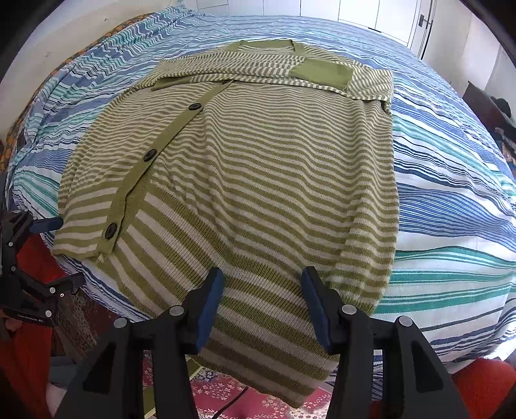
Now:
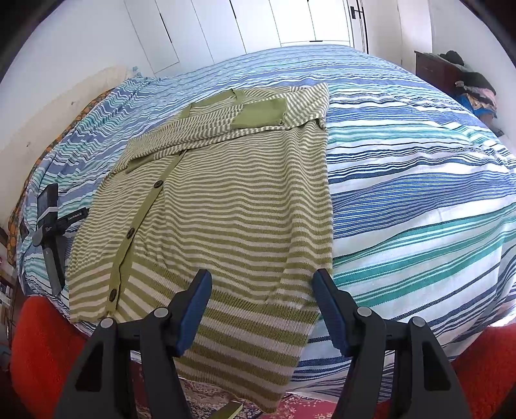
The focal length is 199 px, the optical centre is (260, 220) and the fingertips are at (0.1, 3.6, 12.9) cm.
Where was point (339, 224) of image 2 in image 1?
[401, 216]
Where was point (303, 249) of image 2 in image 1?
[367, 234]
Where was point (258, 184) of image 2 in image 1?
[322, 143]
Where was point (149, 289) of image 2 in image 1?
[165, 234]
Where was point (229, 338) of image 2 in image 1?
[273, 322]
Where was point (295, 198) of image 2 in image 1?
[365, 175]
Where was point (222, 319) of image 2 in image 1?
[266, 297]
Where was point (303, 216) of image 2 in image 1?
[371, 198]
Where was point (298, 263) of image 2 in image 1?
[360, 249]
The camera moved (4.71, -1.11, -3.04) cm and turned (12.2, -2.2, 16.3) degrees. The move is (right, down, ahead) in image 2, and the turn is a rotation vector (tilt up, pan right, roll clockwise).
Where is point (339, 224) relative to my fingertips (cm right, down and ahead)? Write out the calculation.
Same point in image 1: (401, 216)
Lens distortion: too large to triangulate
Depth by eye ≈ 15.1 cm
Right of the camera ≈ 6.3 cm
Down from the camera ≈ 0.3 cm
Offset = (right, down, depth) - fingertips = (6.3, 0.3, 15.1) - (0.1, 3.6, 12.9) = (6.2, -3.3, 2.2) cm
Would the fingertips close on that exact spot? no
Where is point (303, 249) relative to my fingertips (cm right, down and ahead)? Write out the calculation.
Same point in image 1: (367, 234)
Lens distortion: too large to triangulate
Depth by eye ≈ 13.2 cm
Right of the camera = (x - centre x) · depth / focal length = (303 - 260) · 13.2 / 199 = 2.9 cm
Down from the camera = (y - centre y) · depth / focal length = (249 - 220) · 13.2 / 199 = 1.9 cm
Offset = (right, down, depth) - fingertips = (2.9, 1.9, 13.2) - (0.1, 3.6, 12.9) = (2.8, -1.7, 0.3) cm
Would the fingertips close on that exact spot? maybe
